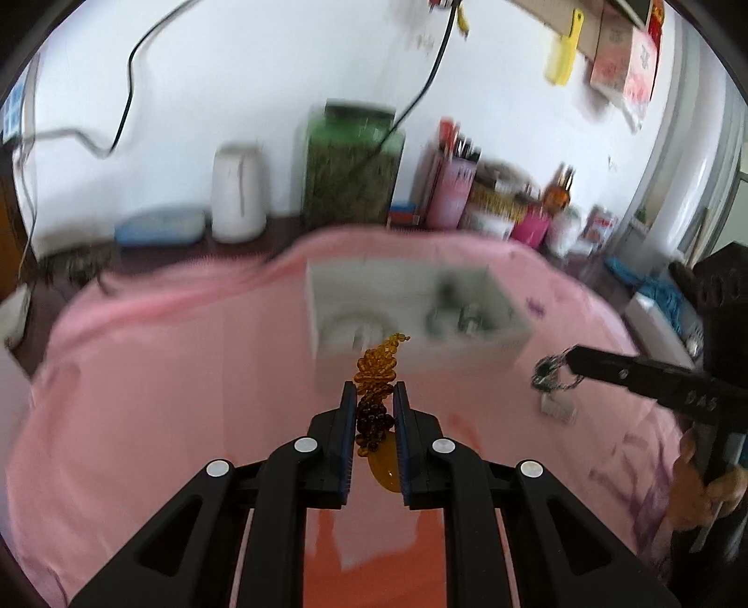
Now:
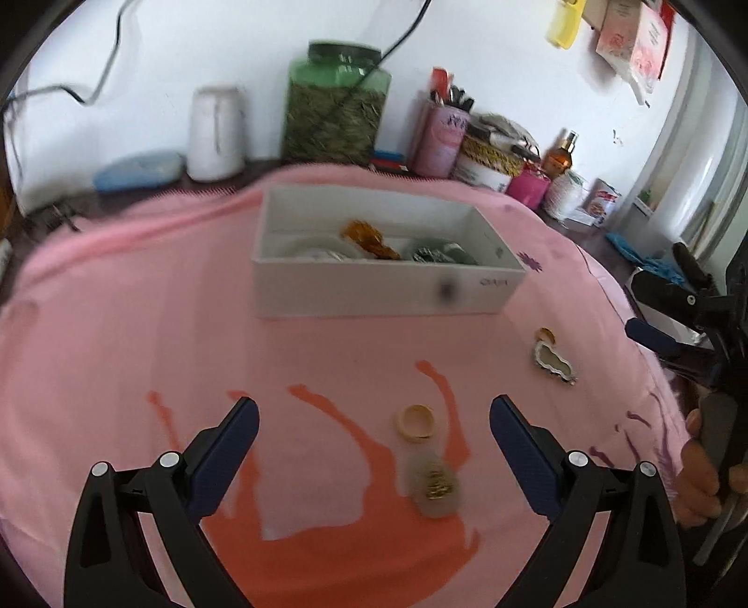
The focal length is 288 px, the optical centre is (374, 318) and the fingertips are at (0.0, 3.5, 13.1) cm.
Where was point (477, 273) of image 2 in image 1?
[494, 339]
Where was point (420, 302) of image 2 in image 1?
[448, 365]
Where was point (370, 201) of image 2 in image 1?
[398, 272]
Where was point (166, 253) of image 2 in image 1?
[210, 323]
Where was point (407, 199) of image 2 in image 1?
[430, 268]
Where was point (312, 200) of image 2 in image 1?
[347, 274]
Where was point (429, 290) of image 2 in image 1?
[455, 355]
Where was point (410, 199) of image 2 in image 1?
[432, 268]
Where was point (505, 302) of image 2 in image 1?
[517, 357]
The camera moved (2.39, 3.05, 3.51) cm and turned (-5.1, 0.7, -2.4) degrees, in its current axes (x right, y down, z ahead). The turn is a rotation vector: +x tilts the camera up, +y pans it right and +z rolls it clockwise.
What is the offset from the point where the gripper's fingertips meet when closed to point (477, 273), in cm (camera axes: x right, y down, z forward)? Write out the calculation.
Match in image 1: (494, 339)
Lens distortion: too large to triangulate
Depth by eye: about 17.8 cm
Right of the camera: about 6.7 cm
Down from the camera: about -2.9 cm
Offset = (right, down, depth) - fingertips = (6.7, -2.9, 17.8) - (0.0, 3.5, 13.1) = (6.7, -6.4, 4.7) cm
Between the fingers? no
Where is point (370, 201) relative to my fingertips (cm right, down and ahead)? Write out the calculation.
Match in image 1: (398, 272)
Lens distortion: too large to triangulate
Depth by eye: about 22.2 cm
Right of the camera: about -0.3 cm
Down from the camera: about -9.5 cm
Offset = (right, down, depth) - fingertips = (-0.3, -9.5, 22.2) - (0.0, 3.5, 13.1) = (-0.3, -13.0, 9.1) cm
Between the fingers? no
